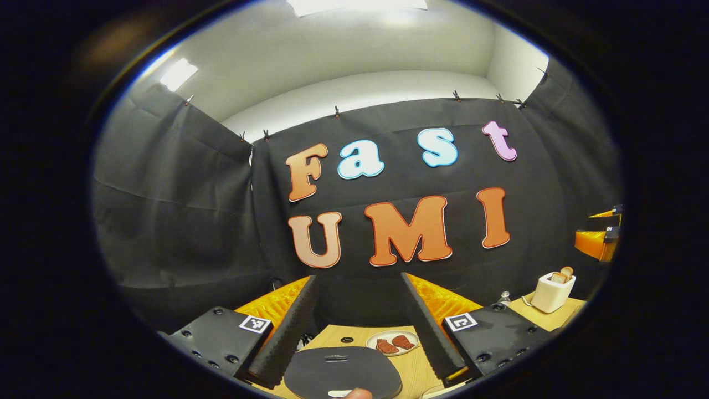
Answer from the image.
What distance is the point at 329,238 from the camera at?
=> About 32.6 inches.
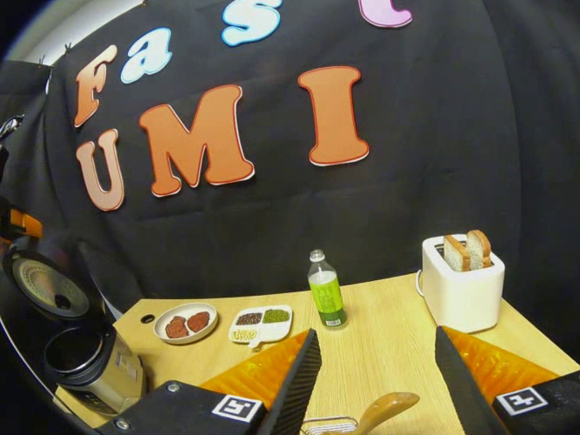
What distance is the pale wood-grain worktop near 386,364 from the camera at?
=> About 16.4 inches.
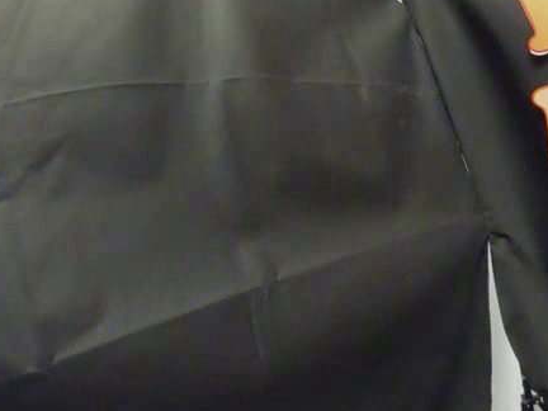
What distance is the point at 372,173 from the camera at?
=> About 31.1 inches.
